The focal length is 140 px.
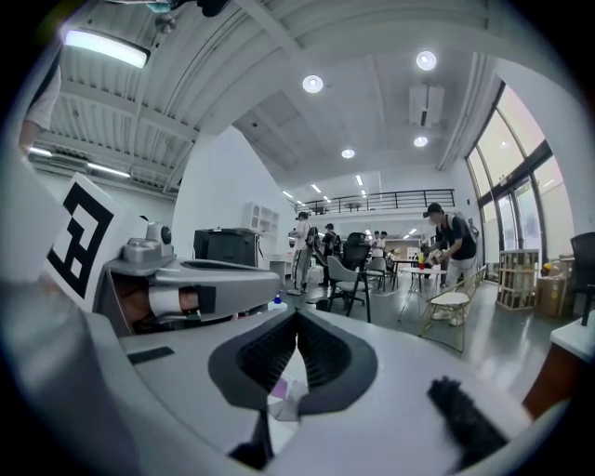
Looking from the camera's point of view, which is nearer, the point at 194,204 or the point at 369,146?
the point at 194,204

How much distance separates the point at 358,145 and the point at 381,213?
3.188 m

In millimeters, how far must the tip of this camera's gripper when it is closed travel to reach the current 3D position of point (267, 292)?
26

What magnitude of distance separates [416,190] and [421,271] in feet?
18.661

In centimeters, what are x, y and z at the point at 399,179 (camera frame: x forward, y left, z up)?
(522.1, -441.8, 270.6)

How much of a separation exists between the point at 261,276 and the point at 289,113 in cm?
618.3

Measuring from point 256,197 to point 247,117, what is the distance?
3830 millimetres

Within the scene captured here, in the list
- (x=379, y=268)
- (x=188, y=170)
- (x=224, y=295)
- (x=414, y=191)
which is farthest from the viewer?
(x=414, y=191)

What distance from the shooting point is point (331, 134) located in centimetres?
494.2

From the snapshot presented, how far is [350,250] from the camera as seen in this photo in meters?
1.887

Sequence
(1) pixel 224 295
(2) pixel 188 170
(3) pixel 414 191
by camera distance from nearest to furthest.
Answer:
(1) pixel 224 295 → (2) pixel 188 170 → (3) pixel 414 191

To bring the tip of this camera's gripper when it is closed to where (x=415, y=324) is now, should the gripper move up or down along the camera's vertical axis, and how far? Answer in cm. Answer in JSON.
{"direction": "down", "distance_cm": 91.9}

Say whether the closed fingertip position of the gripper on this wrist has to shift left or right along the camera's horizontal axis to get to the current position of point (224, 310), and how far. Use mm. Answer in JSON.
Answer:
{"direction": "left", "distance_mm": 48}

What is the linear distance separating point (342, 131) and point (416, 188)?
3904 millimetres

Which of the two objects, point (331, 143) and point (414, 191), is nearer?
point (414, 191)

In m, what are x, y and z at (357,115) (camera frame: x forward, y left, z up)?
(3.836, -2.045, 4.476)

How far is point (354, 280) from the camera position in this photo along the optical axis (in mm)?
1389

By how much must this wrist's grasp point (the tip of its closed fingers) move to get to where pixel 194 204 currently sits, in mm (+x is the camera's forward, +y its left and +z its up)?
(1334, 1275, 483)

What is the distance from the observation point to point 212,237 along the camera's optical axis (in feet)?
5.037

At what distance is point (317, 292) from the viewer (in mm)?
2810

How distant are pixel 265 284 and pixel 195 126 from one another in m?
2.738

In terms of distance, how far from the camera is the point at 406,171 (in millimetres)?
5030

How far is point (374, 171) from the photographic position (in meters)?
5.525

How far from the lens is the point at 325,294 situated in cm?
265.6

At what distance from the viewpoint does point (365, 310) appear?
175.5 cm

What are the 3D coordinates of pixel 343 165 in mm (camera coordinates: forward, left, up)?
(6099, -2064, 3568)
